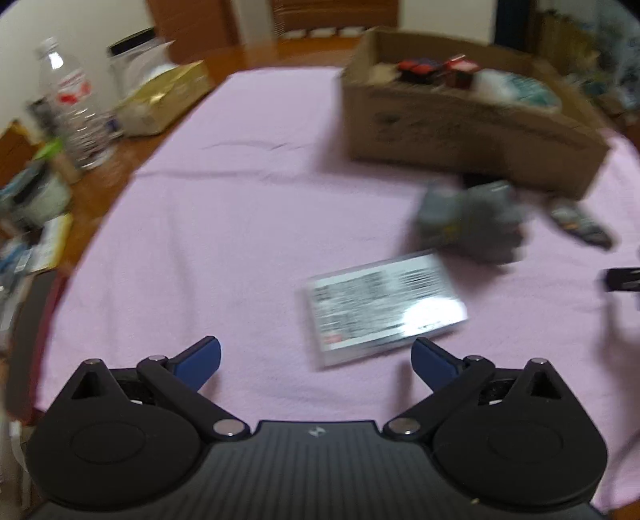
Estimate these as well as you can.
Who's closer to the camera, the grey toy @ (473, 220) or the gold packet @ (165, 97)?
The grey toy
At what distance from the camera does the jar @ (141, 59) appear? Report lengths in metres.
0.279 metres
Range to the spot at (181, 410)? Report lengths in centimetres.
6.5 centimetres
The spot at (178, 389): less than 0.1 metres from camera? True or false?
True
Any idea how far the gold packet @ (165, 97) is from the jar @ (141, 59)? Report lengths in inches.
2.9 inches
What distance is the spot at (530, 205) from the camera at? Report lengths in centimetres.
20.9 centimetres
